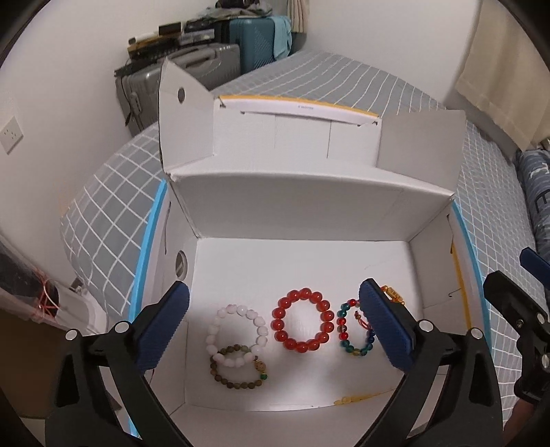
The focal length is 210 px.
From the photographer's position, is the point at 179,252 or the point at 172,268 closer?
the point at 172,268

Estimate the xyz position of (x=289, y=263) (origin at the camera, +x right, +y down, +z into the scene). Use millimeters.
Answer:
(21, 48, 266)

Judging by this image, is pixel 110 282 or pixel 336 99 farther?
pixel 336 99

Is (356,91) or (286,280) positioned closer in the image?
(286,280)

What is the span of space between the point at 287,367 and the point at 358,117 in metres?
0.446

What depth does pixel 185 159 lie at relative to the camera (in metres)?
0.213

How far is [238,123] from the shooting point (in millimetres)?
361

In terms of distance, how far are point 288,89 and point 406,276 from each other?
2.121 feet

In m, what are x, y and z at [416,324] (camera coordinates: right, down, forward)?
(0.058, 0.040, 0.065)

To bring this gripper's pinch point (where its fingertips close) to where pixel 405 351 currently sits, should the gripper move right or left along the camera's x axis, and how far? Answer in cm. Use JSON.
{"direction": "right", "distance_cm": 5.0}

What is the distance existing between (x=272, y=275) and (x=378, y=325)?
0.591 ft

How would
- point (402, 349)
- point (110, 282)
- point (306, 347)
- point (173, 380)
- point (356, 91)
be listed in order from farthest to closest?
point (356, 91) > point (110, 282) > point (306, 347) > point (173, 380) > point (402, 349)

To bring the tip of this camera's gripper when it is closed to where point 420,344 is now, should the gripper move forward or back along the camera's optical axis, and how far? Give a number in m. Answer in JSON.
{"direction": "back", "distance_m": 0.075}

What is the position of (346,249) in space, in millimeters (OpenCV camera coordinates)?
(101, 33, 282)

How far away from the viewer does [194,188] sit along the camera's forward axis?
0.621 ft

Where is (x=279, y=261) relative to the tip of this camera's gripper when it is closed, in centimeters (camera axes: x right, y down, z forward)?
(0.8, 1.1, 13.6)

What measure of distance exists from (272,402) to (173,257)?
0.194 metres

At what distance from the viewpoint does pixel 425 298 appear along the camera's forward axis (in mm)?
239

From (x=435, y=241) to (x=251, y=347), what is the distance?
0.276 meters

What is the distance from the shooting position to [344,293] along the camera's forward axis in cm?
24.9

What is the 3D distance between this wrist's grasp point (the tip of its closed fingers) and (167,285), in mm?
111

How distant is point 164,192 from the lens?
167 millimetres

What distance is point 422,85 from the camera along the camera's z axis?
0.710 meters

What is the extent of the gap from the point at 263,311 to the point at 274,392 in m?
0.101

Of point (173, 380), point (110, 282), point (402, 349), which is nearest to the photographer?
point (402, 349)

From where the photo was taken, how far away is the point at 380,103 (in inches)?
25.04

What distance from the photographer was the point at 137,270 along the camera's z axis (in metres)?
0.130
